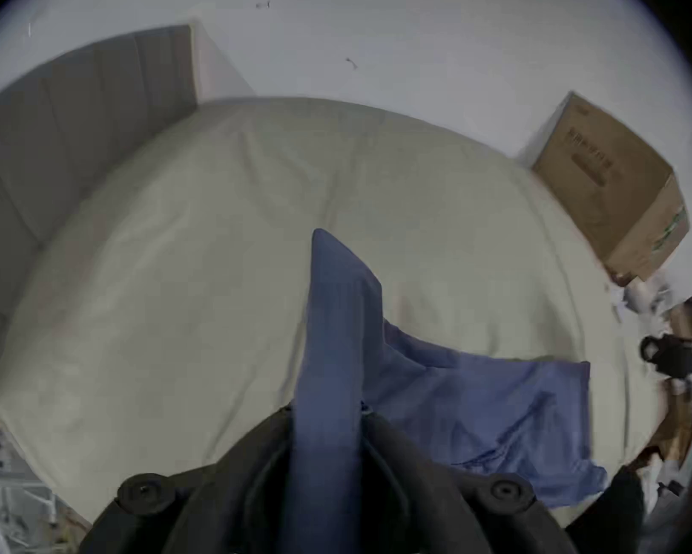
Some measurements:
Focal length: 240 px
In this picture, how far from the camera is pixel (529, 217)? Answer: 51.0 cm
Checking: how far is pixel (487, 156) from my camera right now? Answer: 75.2 cm
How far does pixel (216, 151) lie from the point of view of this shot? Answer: 44.9 cm
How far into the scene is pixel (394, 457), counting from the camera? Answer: 5.8 cm
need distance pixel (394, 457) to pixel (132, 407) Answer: 25.7 cm
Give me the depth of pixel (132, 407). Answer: 15.2 cm
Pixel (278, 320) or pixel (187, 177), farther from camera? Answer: pixel (187, 177)
